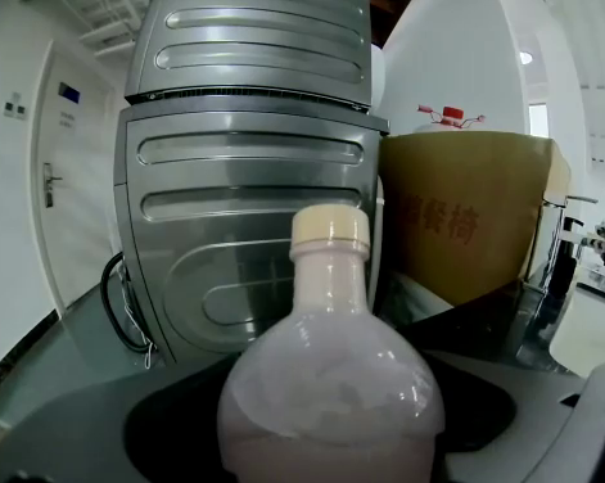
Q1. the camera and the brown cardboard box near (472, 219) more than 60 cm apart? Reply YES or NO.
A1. NO

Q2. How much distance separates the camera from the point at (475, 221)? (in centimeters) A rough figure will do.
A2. 34 cm

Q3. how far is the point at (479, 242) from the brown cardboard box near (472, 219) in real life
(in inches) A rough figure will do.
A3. 2 in

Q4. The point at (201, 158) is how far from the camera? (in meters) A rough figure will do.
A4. 0.30 m

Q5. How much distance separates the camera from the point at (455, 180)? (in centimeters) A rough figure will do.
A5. 38 cm

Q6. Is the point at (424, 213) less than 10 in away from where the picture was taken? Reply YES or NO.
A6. NO

